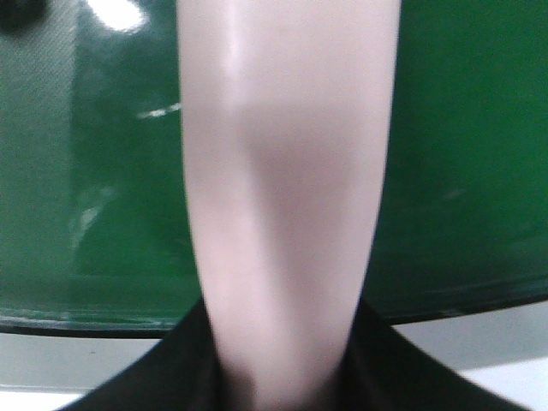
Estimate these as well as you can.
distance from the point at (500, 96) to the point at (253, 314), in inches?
6.4 in
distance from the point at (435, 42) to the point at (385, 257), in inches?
4.1 in
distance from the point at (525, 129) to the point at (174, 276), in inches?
6.9 in
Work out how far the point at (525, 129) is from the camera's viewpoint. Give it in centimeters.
19.3 cm
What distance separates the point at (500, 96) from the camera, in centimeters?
18.6 cm
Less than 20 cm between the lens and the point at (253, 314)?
yes
